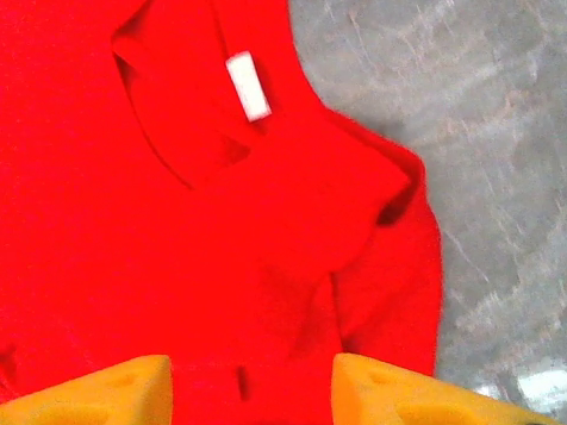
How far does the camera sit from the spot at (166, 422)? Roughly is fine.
~9 cm

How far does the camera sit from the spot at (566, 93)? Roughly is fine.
~18 cm

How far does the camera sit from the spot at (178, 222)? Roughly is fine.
~21 cm

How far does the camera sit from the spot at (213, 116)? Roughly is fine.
~20 cm

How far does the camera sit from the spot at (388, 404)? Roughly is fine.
~7 cm

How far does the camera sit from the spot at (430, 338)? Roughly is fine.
~20 cm

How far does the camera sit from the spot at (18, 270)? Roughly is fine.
~23 cm

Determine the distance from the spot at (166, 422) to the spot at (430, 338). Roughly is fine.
~14 cm

